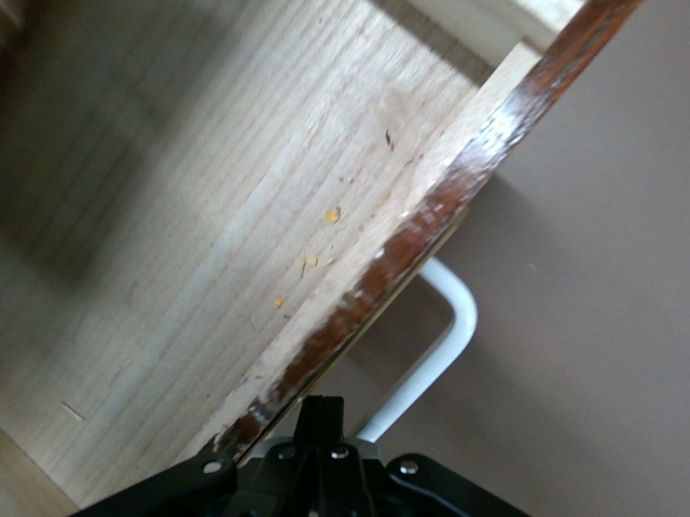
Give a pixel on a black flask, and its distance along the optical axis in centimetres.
Black flask not visible.
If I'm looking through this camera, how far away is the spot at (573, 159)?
~26.8 centimeters.
